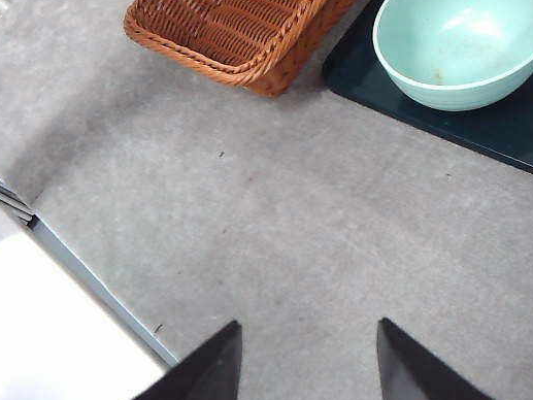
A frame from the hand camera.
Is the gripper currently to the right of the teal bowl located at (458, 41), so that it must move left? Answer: No
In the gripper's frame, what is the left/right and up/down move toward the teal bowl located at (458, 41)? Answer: Go 11.8 centimeters to the right and 7.2 centimeters up.
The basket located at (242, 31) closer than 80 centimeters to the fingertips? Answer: Yes
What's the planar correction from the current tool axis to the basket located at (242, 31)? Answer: To line the gripper up with the basket located at (242, 31) in its own frame, it should move 6.3 centimeters to the left and 8.2 centimeters up.
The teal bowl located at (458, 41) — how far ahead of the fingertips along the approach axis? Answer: About 29.0 centimeters, forward only.
